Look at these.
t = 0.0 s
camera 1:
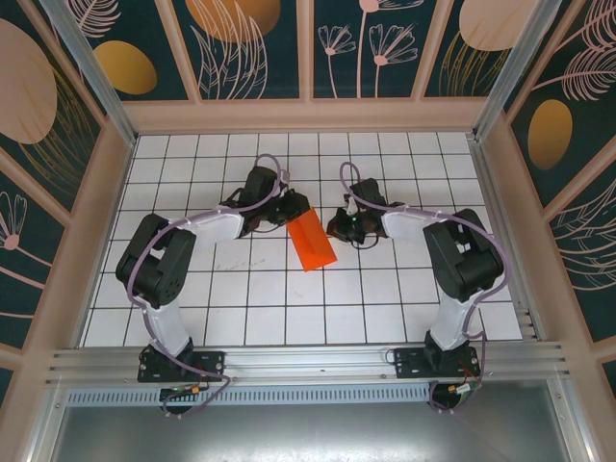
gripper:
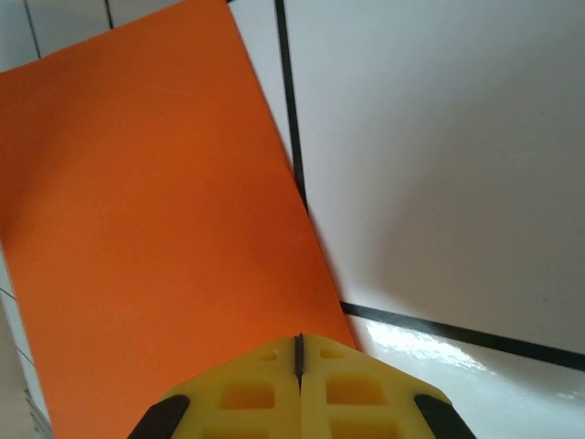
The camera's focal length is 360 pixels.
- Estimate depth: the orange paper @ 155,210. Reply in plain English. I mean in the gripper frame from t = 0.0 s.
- That's 11.4 cm.
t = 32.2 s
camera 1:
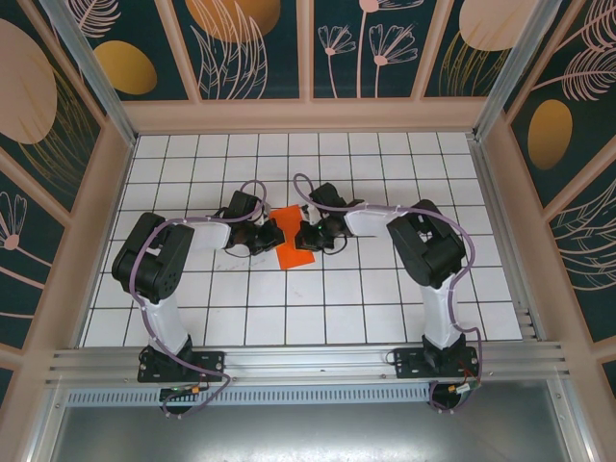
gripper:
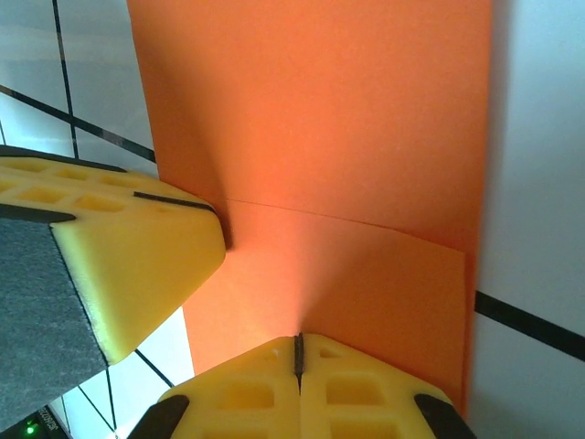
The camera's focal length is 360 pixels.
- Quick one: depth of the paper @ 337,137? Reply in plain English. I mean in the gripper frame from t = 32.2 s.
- I'd estimate 7.2 cm.
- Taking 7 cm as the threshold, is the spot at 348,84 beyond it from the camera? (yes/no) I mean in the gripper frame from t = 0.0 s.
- yes
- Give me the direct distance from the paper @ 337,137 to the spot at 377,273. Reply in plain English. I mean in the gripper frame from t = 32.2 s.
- 2.9 cm or so.
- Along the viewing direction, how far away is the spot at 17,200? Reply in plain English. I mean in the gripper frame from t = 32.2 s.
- The spot at 17,200 sits about 7.4 cm away.
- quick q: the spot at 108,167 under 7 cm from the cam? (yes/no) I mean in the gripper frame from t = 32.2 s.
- no
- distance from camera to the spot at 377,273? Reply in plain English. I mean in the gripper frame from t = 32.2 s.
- I'd say 7.5 cm.
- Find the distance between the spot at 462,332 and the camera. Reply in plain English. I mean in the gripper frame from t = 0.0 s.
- Roughly 9.1 cm.
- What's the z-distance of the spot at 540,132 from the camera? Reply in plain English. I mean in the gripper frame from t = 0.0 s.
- The camera is 7.1 cm from the spot at 540,132.
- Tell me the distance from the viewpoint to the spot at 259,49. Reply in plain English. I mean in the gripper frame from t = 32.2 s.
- About 7.8 cm from the camera.
